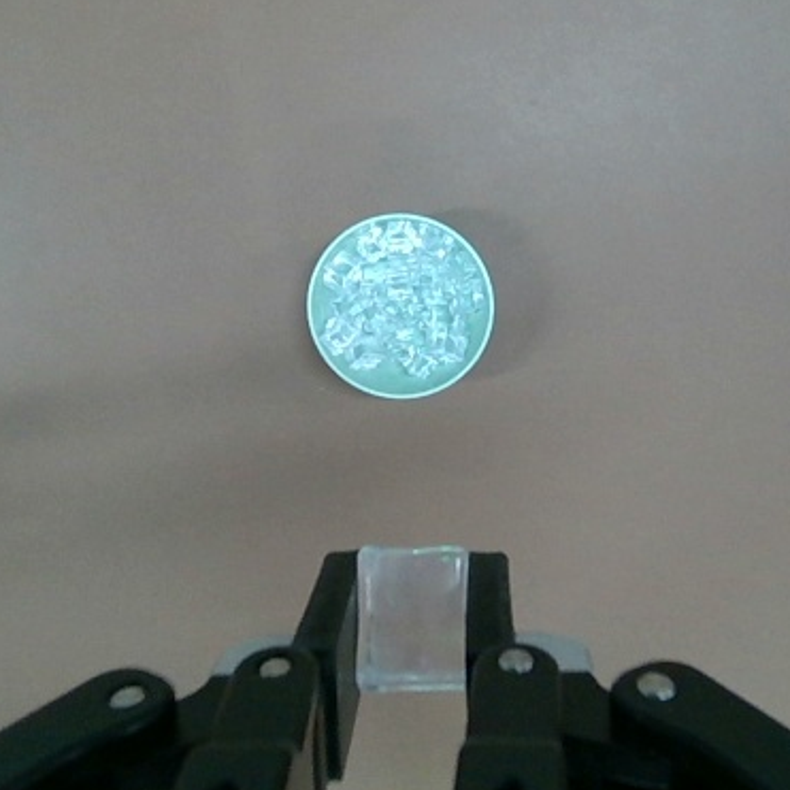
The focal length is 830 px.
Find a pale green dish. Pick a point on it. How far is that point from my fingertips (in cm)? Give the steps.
Where the fingertips would meet: pixel (414, 597), depth ≈ 16.4 cm
Pale green dish: pixel (390, 380), depth ≈ 61.2 cm
Ahead = object depth − fingertip depth = 61.2 − 16.4 = 44.8 cm
Right of the fingertips ≈ -4.7 cm
Down from the fingertips ≈ 0.2 cm
Straight-line distance = √(ahead² + right² + down²) = √(44.8² + (-4.7)² + 0.2²) = 45.0 cm
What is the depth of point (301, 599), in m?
0.676
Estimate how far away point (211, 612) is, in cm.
67.8
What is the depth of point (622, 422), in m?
0.657
